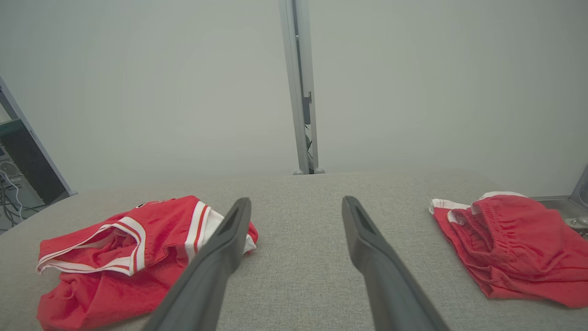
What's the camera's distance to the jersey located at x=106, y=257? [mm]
It's roughly 275 millimetres from the lens.
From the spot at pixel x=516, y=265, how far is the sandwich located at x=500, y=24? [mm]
I can't see the sandwich here.
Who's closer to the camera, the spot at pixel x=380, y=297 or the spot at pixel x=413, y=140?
The spot at pixel x=380, y=297.
